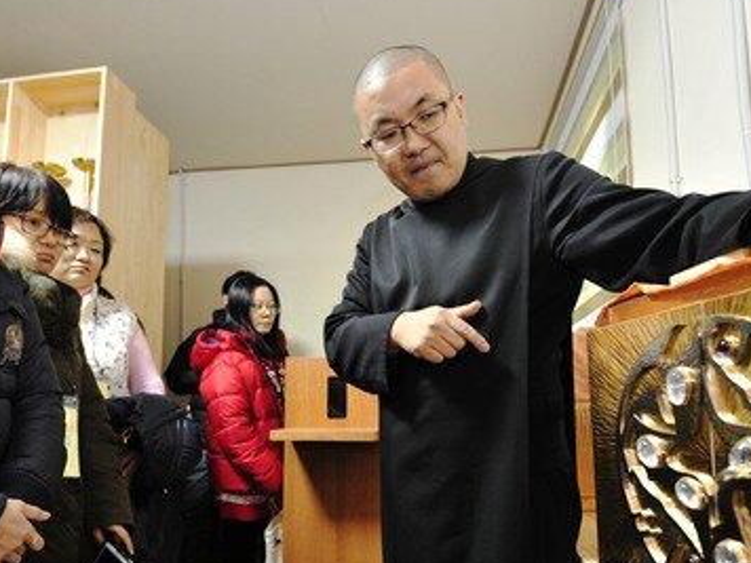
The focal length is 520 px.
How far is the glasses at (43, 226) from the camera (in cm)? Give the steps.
Edges: (9, 218), (70, 234)
Actual size ~ 14.8 cm
Apparent size = sqrt((70 - 9)**2 + (234 - 218)**2) = 63 px
Depth = focal length * actual size / apparent size = 520 * 14.8 / 63 = 122.2 cm
